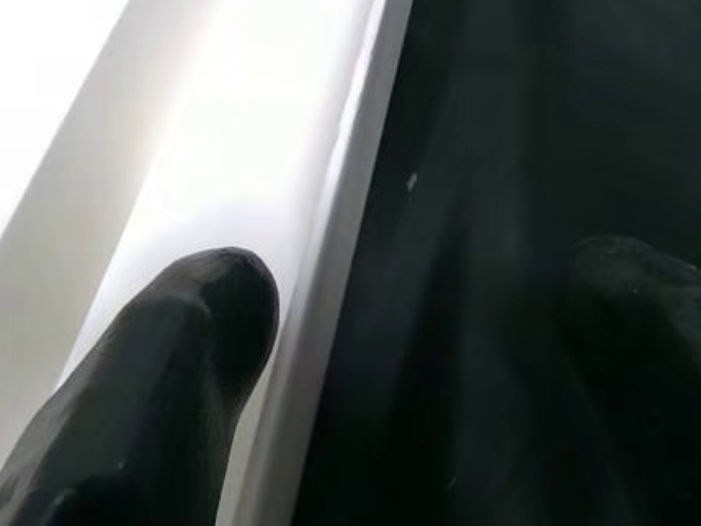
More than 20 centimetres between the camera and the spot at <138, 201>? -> no
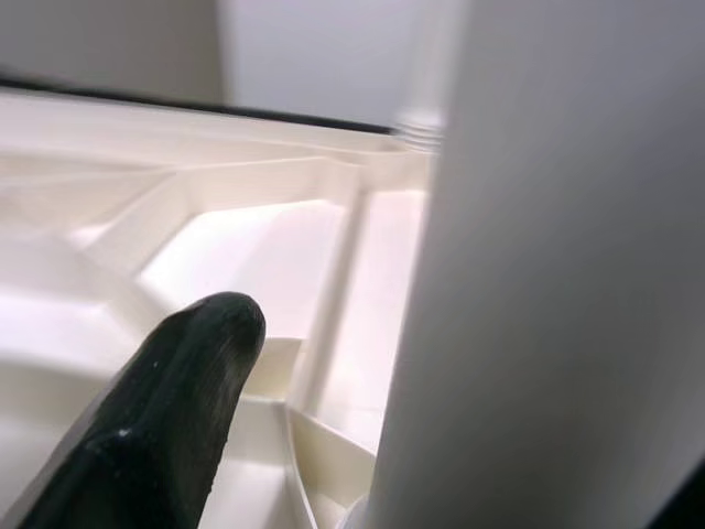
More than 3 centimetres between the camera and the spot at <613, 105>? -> yes
